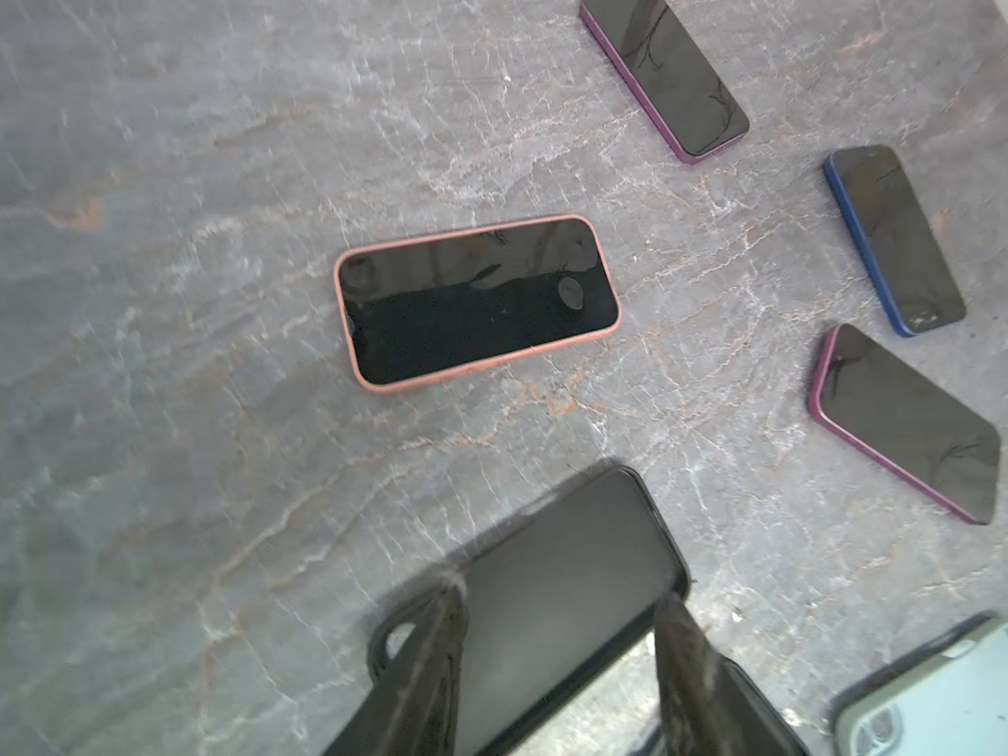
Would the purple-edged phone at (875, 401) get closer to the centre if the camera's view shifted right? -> yes
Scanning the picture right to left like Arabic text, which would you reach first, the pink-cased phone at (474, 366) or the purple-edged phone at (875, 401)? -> the purple-edged phone
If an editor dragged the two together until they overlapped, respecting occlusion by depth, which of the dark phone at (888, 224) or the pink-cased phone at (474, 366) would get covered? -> the dark phone
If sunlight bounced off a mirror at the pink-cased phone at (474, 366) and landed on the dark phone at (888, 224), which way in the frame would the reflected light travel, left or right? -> right
